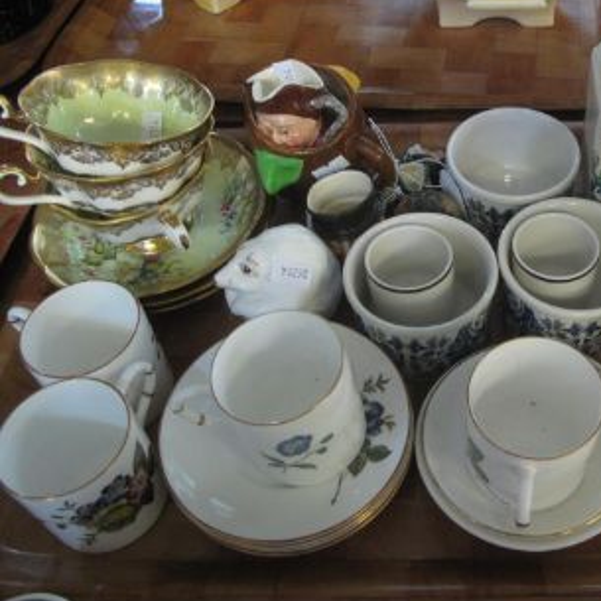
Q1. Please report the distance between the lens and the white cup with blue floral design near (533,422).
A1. About 23.6 in.

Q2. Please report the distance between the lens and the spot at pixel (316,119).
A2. About 26.1 in.

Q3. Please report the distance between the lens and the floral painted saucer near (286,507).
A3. About 22.6 in.

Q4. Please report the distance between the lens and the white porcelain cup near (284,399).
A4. About 23.5 in.

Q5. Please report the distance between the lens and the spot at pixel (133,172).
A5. About 24.6 in.

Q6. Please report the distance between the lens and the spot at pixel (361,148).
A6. About 26.3 in.

